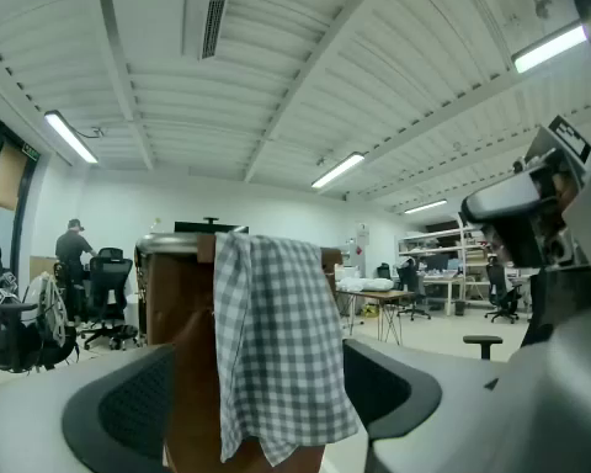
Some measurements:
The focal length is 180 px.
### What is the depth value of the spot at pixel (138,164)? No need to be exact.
Approximately 259 cm.

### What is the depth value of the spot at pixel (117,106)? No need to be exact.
Approximately 140 cm.

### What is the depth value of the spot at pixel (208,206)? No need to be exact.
Approximately 323 cm.

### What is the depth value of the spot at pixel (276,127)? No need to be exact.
Approximately 222 cm.

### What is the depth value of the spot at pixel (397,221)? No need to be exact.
Approximately 602 cm.

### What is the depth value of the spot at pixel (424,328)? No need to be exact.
Approximately 281 cm.

